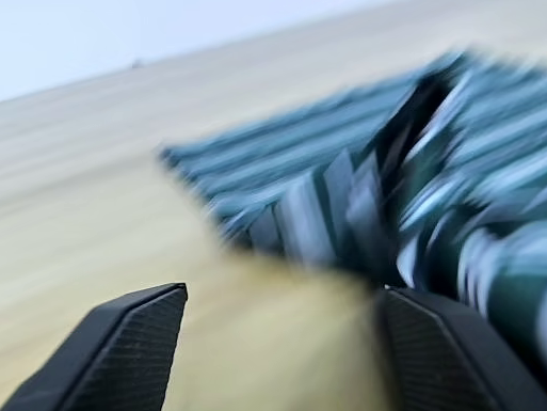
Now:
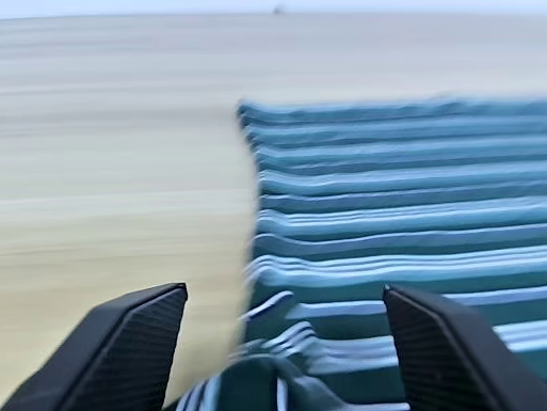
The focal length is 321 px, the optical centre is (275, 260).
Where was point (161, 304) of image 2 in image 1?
on the gripper
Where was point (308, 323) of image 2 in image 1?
moved
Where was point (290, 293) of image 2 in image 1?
moved
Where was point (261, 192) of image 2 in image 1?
moved
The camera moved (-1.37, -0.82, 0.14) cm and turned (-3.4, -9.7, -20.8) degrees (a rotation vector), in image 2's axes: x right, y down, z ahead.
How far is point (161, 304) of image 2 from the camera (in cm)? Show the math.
Same point in image 1: it moves with the camera, so can't triangulate
Depth by eye ≈ 8.0 cm
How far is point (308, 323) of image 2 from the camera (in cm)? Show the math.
Same point in image 1: it moved, so can't triangulate
Depth by eye ≈ 12.7 cm
